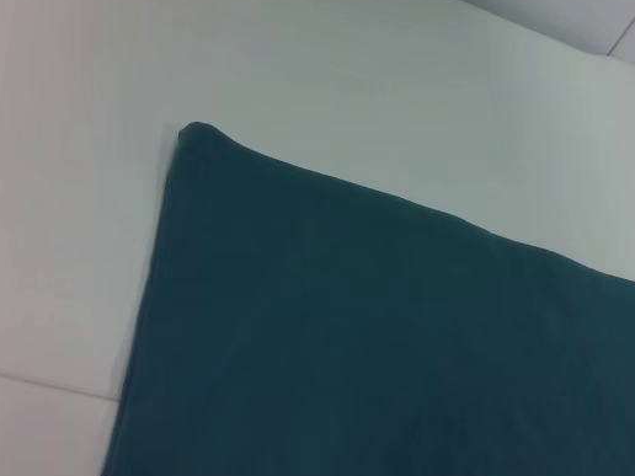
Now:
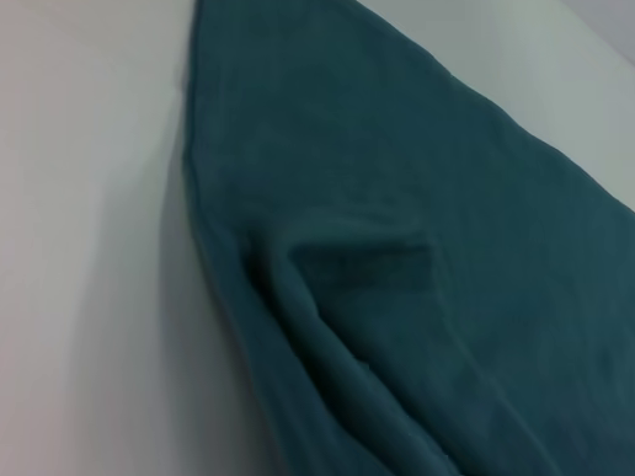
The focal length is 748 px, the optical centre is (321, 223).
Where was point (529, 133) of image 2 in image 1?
[607, 271]
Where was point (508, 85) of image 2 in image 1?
[575, 214]
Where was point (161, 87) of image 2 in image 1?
[85, 409]
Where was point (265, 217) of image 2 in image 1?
out of view
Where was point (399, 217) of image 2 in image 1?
[412, 473]
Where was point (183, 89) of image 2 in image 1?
[116, 398]
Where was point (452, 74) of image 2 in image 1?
[493, 230]
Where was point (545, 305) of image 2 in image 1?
out of view
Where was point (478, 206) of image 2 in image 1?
[531, 410]
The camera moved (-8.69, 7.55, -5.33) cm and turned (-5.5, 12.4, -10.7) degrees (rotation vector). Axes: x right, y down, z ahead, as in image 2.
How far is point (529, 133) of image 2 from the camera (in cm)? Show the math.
In image 1: (607, 271)
Lens distortion: small
With the camera's turn undone = (607, 271) rotated by (5.5, -12.4, 10.7) degrees = (427, 233)
Shift in x = 427 − 529 = -102 px
Pixels from centre = 427 − 321 = 106 px
Depth = (focal length × move right − pixels from centre × move ahead) / shift = (748 × (-8.69) − 106 × (-5.33)) / (-102) = (-6500.12 − (-564.98)) / (-102) = -5935.14 / (-102) = 58.2 cm
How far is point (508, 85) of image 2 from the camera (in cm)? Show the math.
In image 1: (575, 214)
Lens distortion: small
With the camera's turn undone = (575, 214) rotated by (5.5, -12.4, 10.7) degrees = (410, 175)
Shift in x = 410 − 508 = -98 px
Pixels from centre = 410 − 321 = 89 px
Depth = (focal length × move right − pixels from centre × move ahead) / shift = (748 × (-8.69) − 89 × (-5.33)) / (-98) = (-6500.12 − (-474.37)) / (-98) = -6025.75 / (-98) = 61.5 cm
